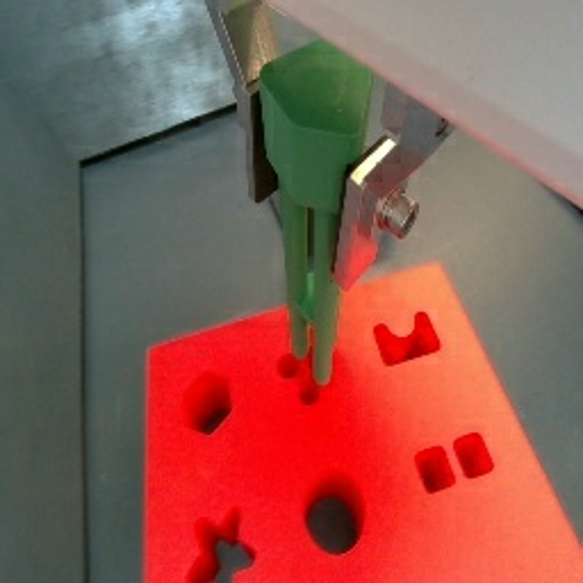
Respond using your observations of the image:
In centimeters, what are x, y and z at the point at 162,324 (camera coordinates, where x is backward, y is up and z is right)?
(-33.2, -2.1, -11.4)

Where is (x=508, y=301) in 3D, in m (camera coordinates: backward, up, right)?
(-0.319, -0.005, 0.202)

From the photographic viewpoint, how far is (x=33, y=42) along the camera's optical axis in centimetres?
42.5

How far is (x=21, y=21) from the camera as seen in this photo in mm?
421

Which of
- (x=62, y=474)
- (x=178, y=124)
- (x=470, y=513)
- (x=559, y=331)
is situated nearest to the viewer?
(x=470, y=513)

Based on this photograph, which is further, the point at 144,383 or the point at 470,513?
the point at 144,383

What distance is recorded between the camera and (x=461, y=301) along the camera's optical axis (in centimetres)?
32.2

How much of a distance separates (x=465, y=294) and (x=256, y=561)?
25.0 centimetres

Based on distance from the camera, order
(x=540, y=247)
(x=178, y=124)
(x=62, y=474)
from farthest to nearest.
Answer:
(x=178, y=124), (x=540, y=247), (x=62, y=474)

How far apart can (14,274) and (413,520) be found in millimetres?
341

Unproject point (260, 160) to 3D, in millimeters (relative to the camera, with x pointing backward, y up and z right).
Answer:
(-138, 39, -9)

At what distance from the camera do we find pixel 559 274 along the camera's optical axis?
0.329 metres

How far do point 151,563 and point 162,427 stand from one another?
0.060 metres

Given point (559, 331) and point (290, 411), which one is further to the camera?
point (559, 331)

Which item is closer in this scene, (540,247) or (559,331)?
(559,331)

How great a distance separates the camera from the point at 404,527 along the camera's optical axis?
0.196 m

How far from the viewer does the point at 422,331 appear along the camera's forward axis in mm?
266

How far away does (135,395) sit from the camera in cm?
30.0

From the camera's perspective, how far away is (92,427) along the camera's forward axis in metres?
0.290

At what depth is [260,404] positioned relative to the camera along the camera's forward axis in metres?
0.236

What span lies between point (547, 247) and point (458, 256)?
87 millimetres

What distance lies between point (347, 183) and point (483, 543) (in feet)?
0.561

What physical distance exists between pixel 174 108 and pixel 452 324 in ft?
1.294
